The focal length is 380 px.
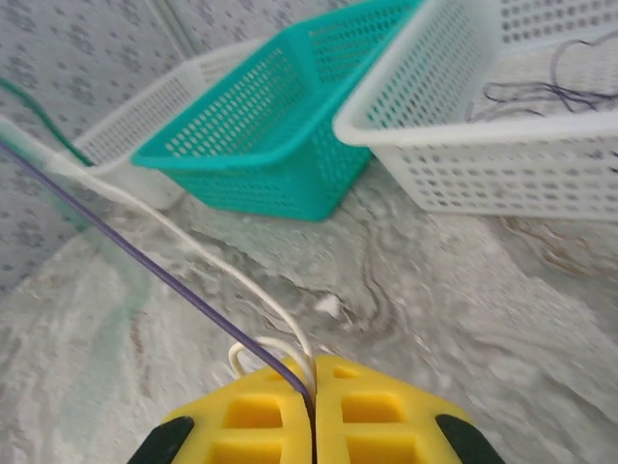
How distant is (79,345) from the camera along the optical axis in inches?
15.45

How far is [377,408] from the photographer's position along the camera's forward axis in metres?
0.072

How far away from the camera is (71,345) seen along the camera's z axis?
0.398 meters

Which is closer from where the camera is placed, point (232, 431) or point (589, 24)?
point (232, 431)

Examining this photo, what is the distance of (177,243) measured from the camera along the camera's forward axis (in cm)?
46.2

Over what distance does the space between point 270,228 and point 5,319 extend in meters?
0.406

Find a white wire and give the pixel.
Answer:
(193, 242)

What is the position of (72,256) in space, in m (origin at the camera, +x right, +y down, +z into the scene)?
(-0.359, 0.037, 0.565)

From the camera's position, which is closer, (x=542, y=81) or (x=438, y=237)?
(x=438, y=237)

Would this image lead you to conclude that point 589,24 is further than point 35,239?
No

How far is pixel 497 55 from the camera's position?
0.441 m

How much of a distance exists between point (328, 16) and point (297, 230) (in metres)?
0.348

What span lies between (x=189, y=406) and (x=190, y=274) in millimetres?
349

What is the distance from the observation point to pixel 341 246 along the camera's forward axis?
336 mm

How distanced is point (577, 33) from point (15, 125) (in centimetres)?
78.5

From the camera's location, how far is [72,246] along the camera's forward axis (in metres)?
0.589

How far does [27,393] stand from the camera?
1.218ft

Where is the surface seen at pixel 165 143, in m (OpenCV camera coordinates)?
(-0.175, -0.107, 0.454)

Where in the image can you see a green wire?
(39, 111)
